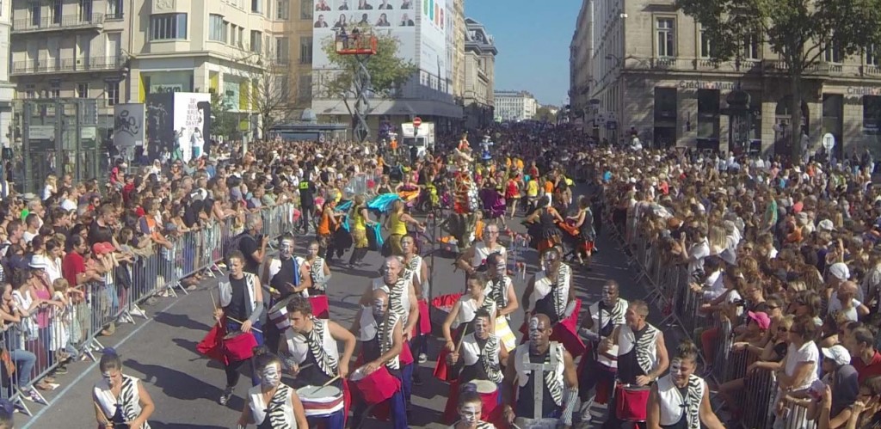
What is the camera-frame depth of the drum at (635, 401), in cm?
719.5
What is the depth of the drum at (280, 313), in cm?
948.4
